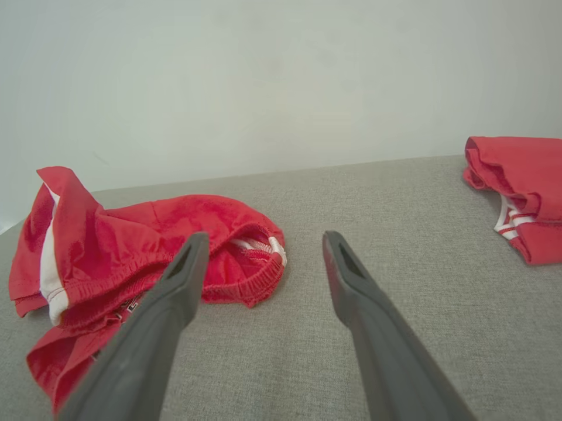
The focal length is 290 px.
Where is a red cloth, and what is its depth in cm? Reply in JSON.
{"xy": [95, 253], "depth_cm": 22.6}
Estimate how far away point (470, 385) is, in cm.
14.6
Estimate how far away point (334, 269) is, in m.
0.092
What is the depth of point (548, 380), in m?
0.138
